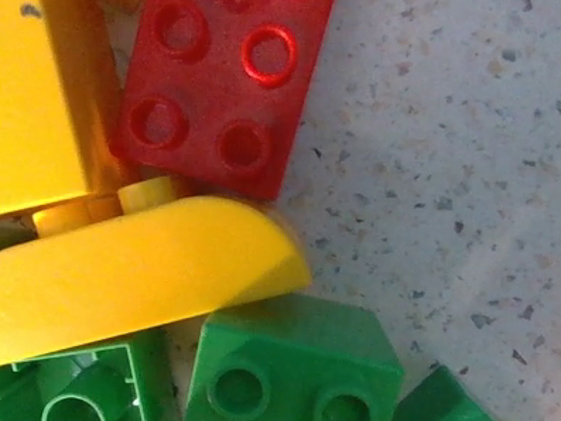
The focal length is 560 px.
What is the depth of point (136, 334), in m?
0.105
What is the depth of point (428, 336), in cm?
12.1
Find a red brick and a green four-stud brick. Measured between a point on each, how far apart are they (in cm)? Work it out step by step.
Red brick: at (233, 48), depth ~ 9.3 cm
Green four-stud brick: at (283, 416), depth ~ 8.5 cm
Offset across the image ~ 6.0 cm
Depth offset = 9.3 - 8.5 = 0.8 cm
Total distance = sqrt(offset across the image**2 + depth offset**2) = sqrt(6.0**2 + 0.8**2) = 6.1 cm
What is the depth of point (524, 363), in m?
0.121
